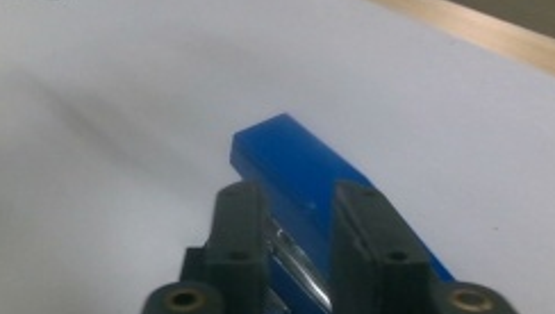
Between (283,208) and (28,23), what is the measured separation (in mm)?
299

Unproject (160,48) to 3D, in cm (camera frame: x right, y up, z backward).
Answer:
(-7.8, 7.1, -33.0)

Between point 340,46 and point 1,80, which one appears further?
point 340,46

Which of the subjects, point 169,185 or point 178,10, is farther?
point 178,10

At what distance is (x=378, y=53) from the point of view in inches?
13.06

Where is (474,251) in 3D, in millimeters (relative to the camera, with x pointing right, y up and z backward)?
(79, -38, -201)

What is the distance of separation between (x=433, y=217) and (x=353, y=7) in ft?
0.724

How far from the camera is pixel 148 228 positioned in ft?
0.670

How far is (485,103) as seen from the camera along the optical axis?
0.287 metres

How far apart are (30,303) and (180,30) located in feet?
0.755

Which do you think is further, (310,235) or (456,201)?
(456,201)

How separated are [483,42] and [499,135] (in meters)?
0.158

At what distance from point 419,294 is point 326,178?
8.1 centimetres

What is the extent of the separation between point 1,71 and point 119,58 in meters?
0.072

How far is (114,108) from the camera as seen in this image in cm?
27.4

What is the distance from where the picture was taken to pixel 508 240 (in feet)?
0.678

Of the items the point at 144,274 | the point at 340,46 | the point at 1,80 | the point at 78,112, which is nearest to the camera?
the point at 144,274

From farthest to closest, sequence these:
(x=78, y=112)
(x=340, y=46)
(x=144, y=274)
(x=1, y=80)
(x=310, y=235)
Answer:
1. (x=340, y=46)
2. (x=1, y=80)
3. (x=78, y=112)
4. (x=144, y=274)
5. (x=310, y=235)

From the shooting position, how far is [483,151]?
0.829ft

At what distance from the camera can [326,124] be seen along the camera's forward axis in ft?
0.879

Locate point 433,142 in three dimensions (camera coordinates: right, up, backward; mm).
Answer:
(79, 7, -257)

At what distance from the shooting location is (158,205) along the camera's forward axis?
0.707ft

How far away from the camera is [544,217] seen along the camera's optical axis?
0.218m
